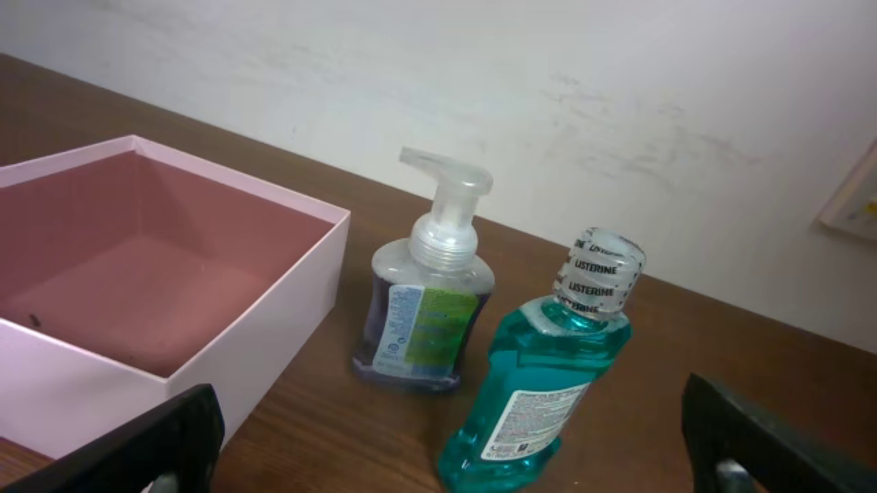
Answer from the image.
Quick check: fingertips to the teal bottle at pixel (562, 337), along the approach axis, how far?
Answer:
9.1cm
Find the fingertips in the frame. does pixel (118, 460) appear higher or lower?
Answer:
lower
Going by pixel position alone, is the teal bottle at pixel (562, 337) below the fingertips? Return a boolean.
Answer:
false
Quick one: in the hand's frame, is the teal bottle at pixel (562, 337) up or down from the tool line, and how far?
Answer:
down: 4.8cm
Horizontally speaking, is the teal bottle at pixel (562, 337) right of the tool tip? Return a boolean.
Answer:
true
